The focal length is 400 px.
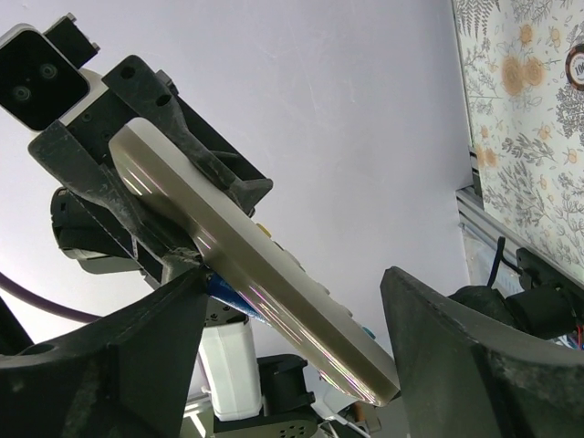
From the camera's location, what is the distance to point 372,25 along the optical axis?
62.4 cm

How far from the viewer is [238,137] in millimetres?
679

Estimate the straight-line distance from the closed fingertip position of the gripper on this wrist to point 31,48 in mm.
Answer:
182

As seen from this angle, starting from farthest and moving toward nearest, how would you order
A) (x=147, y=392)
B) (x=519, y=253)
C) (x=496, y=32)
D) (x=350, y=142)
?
1. (x=350, y=142)
2. (x=519, y=253)
3. (x=496, y=32)
4. (x=147, y=392)

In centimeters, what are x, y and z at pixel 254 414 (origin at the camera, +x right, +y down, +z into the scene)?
(-4.4, 22.8, 45.5)

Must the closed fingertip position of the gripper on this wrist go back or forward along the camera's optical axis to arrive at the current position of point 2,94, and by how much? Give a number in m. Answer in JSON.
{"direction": "forward", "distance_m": 0.057}

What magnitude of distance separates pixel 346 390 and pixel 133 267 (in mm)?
223

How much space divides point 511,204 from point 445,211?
0.699 ft

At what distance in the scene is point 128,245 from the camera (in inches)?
7.71

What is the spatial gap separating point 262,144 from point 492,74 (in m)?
0.365

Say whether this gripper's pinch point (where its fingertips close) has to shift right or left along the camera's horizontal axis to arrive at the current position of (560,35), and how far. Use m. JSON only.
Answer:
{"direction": "right", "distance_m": 0.246}

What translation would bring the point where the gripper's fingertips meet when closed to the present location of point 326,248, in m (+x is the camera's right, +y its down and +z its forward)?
(0.066, 0.038, 0.626)

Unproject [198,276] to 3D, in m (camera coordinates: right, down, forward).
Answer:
(-0.030, 0.019, 0.129)

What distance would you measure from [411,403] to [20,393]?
0.294 feet

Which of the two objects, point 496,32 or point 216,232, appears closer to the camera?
point 216,232

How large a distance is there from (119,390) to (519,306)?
1.648 feet

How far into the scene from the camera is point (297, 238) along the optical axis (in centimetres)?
76.2

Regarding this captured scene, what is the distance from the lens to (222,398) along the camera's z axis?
42.8cm

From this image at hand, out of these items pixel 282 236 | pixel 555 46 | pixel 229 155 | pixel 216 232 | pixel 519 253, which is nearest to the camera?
pixel 216 232

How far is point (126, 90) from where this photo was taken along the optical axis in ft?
0.643

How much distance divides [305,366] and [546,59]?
43.6 centimetres

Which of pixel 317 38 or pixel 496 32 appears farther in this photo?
pixel 317 38

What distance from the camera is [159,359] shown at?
3.56 inches

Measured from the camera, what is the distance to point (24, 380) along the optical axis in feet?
0.155

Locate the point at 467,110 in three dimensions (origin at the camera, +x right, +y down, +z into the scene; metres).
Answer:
(0.279, -0.172, 0.621)

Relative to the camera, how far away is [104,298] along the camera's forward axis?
78.0cm

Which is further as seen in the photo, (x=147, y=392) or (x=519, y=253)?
(x=519, y=253)
